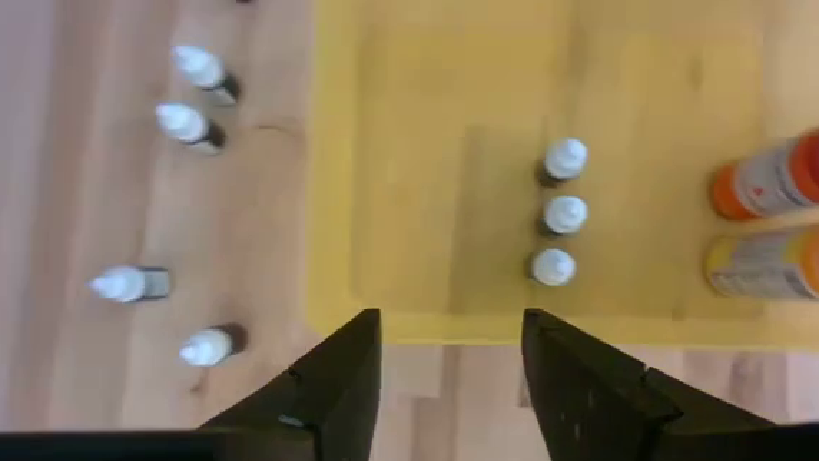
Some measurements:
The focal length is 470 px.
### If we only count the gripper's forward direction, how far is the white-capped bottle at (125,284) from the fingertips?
Around 113mm

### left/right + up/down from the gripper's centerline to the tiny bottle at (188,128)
Left by 127mm, up by 34mm

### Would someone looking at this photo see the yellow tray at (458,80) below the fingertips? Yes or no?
No

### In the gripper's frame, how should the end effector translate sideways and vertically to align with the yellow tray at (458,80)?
Right by 14mm, up by 56mm

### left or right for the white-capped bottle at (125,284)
Left

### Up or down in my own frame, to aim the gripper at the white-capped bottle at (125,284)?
Down

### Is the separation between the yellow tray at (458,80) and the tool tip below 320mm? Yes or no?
Yes

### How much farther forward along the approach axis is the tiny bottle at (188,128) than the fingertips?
Around 148mm

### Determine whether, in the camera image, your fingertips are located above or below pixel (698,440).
Above

